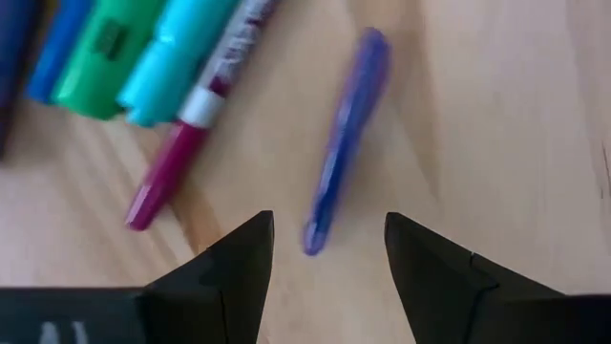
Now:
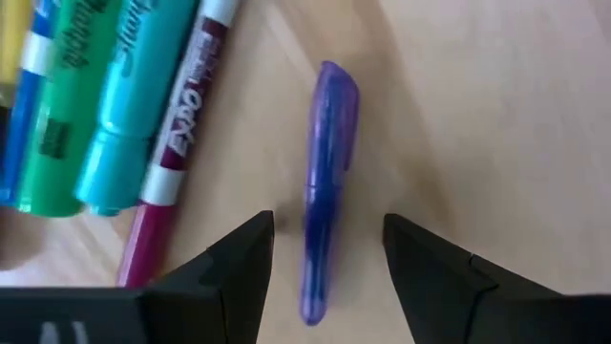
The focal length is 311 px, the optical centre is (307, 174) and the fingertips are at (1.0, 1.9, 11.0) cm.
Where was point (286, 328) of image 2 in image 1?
[287, 256]
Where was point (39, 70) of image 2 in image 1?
out of view
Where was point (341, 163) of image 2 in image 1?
[364, 119]
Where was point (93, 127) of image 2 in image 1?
[149, 36]
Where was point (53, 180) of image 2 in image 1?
[99, 81]
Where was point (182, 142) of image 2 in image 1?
[233, 72]
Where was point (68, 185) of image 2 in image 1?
[112, 88]
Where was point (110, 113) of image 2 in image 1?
[170, 26]
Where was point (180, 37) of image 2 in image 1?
out of view
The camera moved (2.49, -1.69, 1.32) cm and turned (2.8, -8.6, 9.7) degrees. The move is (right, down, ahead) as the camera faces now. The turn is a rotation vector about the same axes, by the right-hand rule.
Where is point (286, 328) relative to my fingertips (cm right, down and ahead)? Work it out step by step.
Same point in image 1: (287, 256)
Lens distortion: small
Without the rotation = (287, 256) rotated by (-2.8, 8.6, -9.7) degrees = (349, 271)
Shift in x = 349 − 286 = 63 px
Pixels from centre = 349 − 307 = 42 px
Depth = (focal length × move right − pixels from centre × move ahead) / shift = (311 × 2.49 − 42 × 1.32) / 63 = (774.39 − 55.44) / 63 = 718.95 / 63 = 11.4 cm
Right of the camera = (x − centre x) × depth / focal length = (286 − 307) × 11.4 / 311 = -0.8 cm
Down from the camera = (y − centre y) × depth / focal length = (328 − 174) × 11.4 / 311 = 5.6 cm
Offset = (right, down, depth) − fingertips = (-0.8, 5.6, 11.4) − (1.0, 1.9, 11.0) = (-1.8, 3.7, 0.4) cm
Between the fingers? no
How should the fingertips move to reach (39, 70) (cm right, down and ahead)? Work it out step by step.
Same point in image 1: out of view, so can't triangulate
Depth by eye ≈ 9.7 cm
Right of the camera ≈ -8.5 cm
Down from the camera ≈ -3.3 cm
Offset = (right, down, depth) − fingertips = (-8.5, -3.3, 9.7) − (1.0, 1.9, 11.0) = (-9.5, -5.2, -1.3) cm
Between the fingers? no
